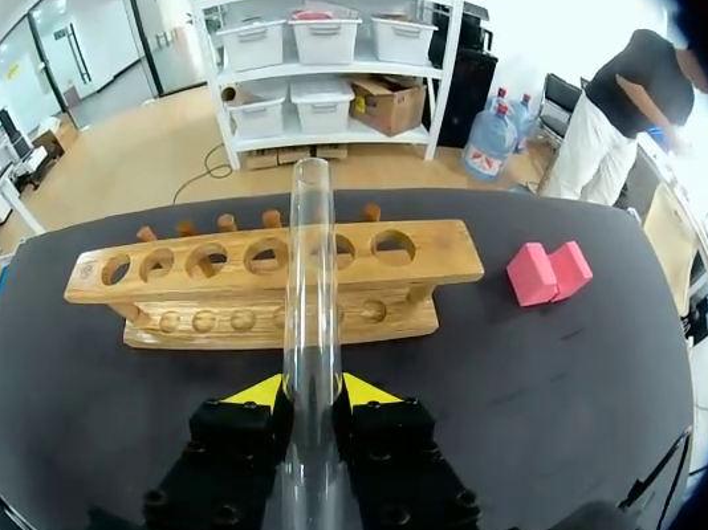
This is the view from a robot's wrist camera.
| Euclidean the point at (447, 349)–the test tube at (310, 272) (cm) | 13.7 |
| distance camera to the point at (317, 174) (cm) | 13.1 |
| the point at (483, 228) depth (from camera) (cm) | 26.4 |
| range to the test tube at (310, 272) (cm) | 10.5 |
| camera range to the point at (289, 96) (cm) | 127.5 |
